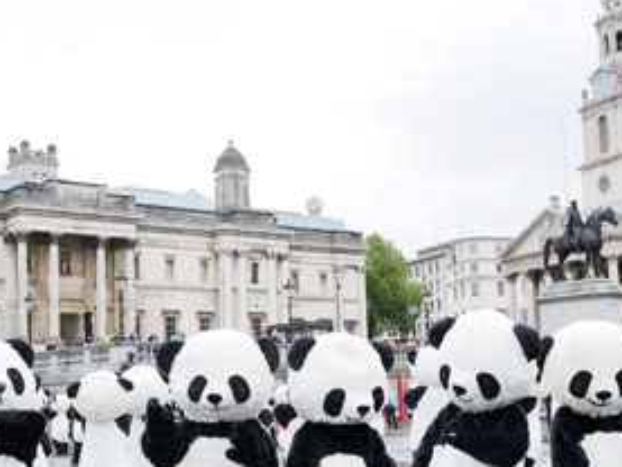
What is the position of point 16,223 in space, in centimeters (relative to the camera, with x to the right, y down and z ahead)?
(-1677, -60, 5599)

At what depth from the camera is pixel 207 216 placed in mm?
66407

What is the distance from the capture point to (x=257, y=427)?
22.1 ft

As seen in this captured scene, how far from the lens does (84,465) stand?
12145 millimetres

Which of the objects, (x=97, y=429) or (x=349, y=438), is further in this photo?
(x=97, y=429)

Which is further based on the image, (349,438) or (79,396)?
(79,396)

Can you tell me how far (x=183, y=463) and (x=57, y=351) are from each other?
35143mm

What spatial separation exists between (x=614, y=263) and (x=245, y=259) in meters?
30.4

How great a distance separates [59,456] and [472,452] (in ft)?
73.9

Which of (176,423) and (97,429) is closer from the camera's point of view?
(176,423)

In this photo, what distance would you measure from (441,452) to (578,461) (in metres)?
0.92

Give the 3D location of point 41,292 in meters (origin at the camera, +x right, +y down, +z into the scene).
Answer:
(-15.91, 3.49, 57.87)

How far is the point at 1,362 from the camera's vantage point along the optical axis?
6.70 m

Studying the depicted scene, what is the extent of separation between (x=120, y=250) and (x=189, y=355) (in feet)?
181

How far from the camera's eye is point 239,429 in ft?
21.9

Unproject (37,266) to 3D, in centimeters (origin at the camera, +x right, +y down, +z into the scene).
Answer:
(-1628, 191, 5830)

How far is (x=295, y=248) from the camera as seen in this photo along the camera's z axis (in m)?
71.9

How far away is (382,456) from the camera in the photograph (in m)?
6.61

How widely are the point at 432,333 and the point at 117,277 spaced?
52170 mm

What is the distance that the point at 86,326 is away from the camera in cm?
5840

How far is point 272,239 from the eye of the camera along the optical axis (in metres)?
68.7
